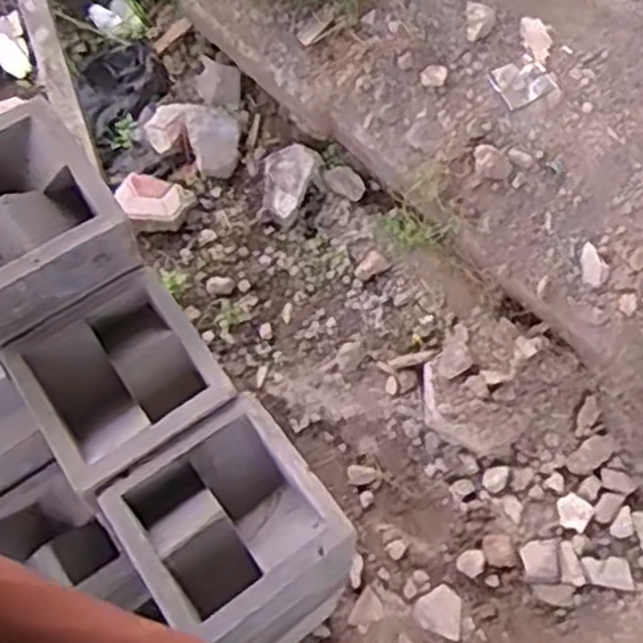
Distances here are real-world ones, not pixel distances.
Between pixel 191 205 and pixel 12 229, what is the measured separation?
82.0 cm

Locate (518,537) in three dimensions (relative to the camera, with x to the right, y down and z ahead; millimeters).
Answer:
(358, 388, 1525)

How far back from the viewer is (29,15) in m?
1.710

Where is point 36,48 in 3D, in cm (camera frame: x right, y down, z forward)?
(-61.6, -59.0, 173.5)

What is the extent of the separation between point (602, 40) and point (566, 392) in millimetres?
682

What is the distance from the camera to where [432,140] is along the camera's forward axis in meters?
1.513

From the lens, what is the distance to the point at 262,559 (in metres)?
0.869

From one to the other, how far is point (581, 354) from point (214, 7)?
97.5 cm

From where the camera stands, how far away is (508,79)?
1501mm

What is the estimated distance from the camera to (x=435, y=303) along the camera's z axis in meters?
1.643

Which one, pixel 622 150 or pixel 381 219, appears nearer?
pixel 622 150

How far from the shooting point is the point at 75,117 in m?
1.718

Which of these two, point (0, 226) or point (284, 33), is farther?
point (284, 33)

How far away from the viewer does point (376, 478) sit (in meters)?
1.585

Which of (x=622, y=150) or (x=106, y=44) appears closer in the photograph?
(x=622, y=150)

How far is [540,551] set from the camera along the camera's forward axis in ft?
4.957

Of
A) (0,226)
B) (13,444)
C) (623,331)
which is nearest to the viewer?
(0,226)

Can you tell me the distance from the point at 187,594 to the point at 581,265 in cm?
94.8

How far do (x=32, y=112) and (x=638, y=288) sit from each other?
106.3 cm

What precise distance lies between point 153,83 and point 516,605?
1267 mm

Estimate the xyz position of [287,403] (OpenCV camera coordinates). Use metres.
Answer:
(-0.065, 0.156, 1.625)

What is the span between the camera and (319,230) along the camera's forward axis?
5.639ft

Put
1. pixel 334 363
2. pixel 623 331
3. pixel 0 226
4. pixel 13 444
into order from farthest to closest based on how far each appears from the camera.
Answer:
pixel 334 363 → pixel 623 331 → pixel 13 444 → pixel 0 226
